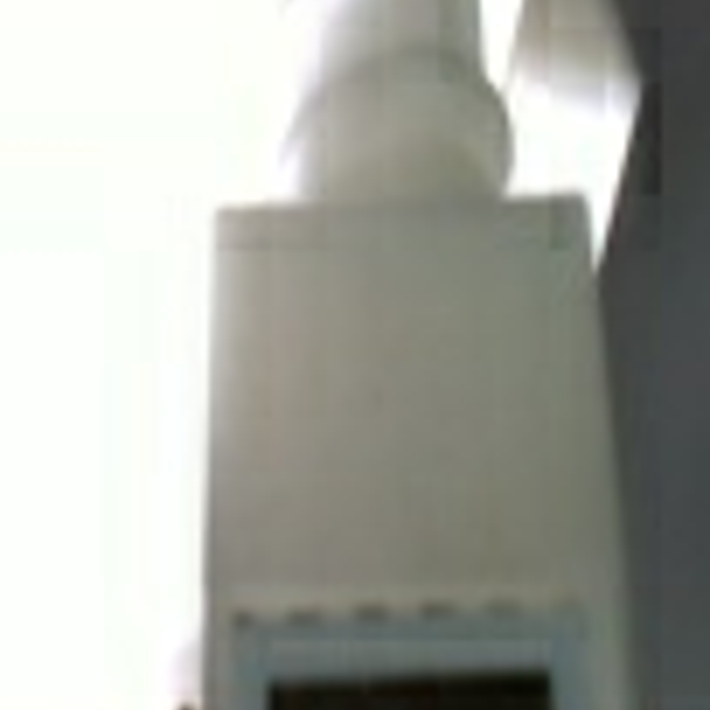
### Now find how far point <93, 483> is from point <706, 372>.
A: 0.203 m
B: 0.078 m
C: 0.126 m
C: 0.126 m

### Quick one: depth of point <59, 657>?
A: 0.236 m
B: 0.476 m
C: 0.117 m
A: 0.236 m

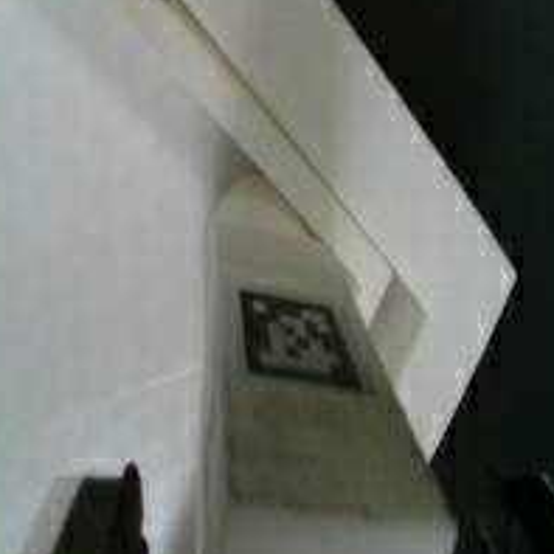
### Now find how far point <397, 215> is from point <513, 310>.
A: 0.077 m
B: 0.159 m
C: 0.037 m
A: 0.077 m

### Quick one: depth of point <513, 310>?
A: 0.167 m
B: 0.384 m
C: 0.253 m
A: 0.167 m

